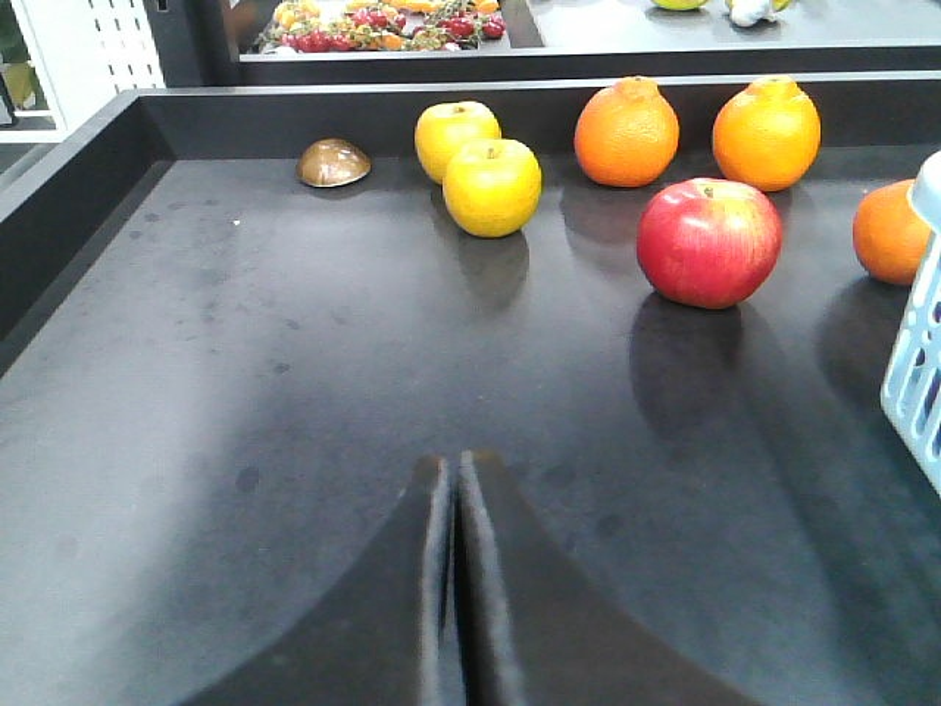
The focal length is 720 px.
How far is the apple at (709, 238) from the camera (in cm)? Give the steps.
Real span ≈ 9.1 cm
Edges: (709, 178), (709, 308)
Apparent span = 308 - 178 = 130 px
Distance = focal length · real span / apparent span = 720 · 9.1 / 130 = 50.4 cm
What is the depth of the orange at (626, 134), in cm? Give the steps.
Real span ≈ 10.0 cm
Edges: (626, 77), (626, 186)
Apparent span = 186 - 77 = 109 px
Distance = focal length · real span / apparent span = 720 · 10.0 / 109 = 66.1 cm
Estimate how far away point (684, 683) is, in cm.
6.0
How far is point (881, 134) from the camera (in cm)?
76.2
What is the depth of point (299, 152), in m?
0.776
